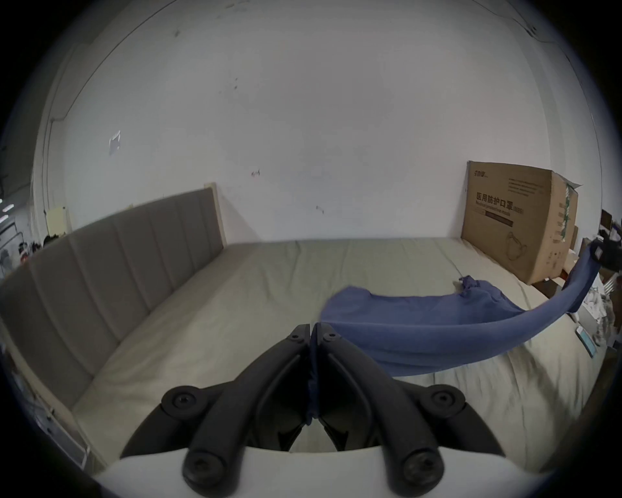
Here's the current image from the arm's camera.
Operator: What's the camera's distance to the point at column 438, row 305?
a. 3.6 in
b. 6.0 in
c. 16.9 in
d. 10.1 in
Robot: c.
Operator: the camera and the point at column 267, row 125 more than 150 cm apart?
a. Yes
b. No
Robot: b.
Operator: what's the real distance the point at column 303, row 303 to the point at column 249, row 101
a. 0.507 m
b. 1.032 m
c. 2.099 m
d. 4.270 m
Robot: b.
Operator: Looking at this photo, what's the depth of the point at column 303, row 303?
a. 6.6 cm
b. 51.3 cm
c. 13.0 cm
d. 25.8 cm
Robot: b.
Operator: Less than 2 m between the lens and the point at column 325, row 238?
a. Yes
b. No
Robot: a.
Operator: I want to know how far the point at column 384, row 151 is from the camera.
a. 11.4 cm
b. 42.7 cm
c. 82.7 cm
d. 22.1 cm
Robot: c.
